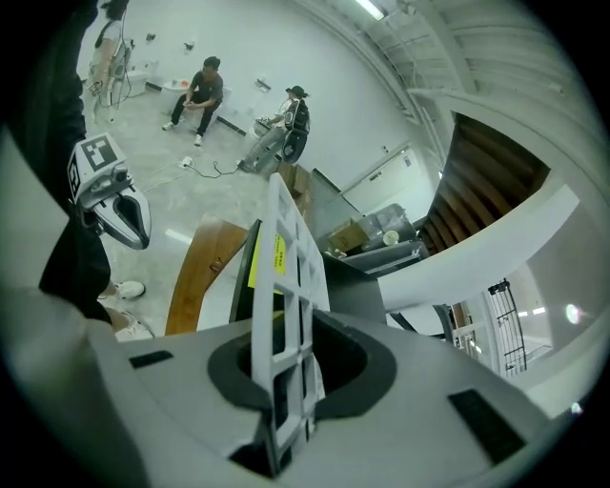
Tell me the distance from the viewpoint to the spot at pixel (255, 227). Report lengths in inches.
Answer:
Approximately 6.8 in.
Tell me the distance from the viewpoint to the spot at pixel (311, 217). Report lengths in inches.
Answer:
Approximately 84.2 in.
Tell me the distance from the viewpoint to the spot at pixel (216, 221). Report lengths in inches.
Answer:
Approximately 24.9 in.
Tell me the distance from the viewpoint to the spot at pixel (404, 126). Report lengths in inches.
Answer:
Approximately 80.3 in.
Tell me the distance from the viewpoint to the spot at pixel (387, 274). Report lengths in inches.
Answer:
Approximately 40.7 in.
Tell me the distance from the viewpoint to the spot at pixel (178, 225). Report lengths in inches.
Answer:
Approximately 44.3 in.
